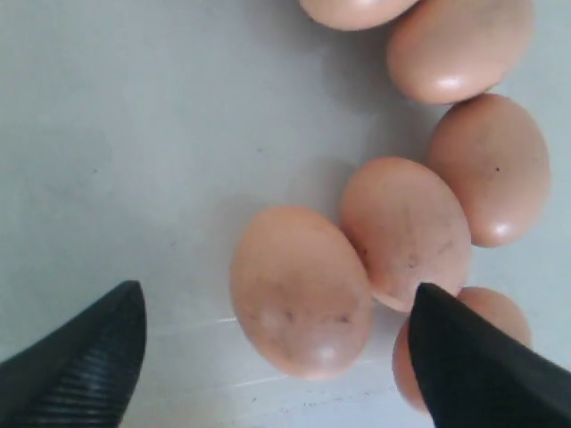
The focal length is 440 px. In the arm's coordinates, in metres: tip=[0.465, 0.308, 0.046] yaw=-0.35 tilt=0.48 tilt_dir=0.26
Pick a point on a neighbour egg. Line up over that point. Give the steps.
Neighbour egg: pixel (302, 300)
Where the gripper would land: (282, 312)
Error right in the picture ~ 0.005 m
Error up in the picture ~ 0.004 m
Picture right, in the arm's axes = (cos(yaw), sin(yaw)) = (cos(-0.35), sin(-0.35)) = (0.939, -0.343)
Picture up, in the arm's axes = (-sin(yaw), cos(yaw)) = (0.343, 0.939)
Move = error right * picture right + error up * picture up = 0.005 * (0.939, -0.343) + 0.004 * (0.343, 0.939) = (0.006, 0.002) m
Goal = tip + move = (0.465, 0.308) + (0.006, 0.002) = (0.471, 0.310) m
Distance to move = sqrt(0.006**2 + 0.002**2) = 0.006 m
Lined up already (within 0.02 m)? 0.006 < 0.02, so yes
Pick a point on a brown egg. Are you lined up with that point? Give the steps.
Brown egg: pixel (452, 48)
Where the gripper would land: (282, 312)
Error right in the picture ~ 0.056 m
Error up in the picture ~ 0.077 m
Picture right, in the arm's axes = (cos(yaw), sin(yaw)) = (cos(-0.35), sin(-0.35)) = (0.939, -0.343)
Picture up, in the arm's axes = (-sin(yaw), cos(yaw)) = (0.343, 0.939)
Move = error right * picture right + error up * picture up = 0.056 * (0.939, -0.343) + 0.077 * (0.343, 0.939) = (0.079, 0.053) m
Goal = tip + move = (0.465, 0.308) + (0.079, 0.053) = (0.544, 0.361) m
Distance to move = sqrt(0.079**2 + 0.053**2) = 0.095 m
Lined up (within 0.02 m)? 0.095 >= 0.02, so no
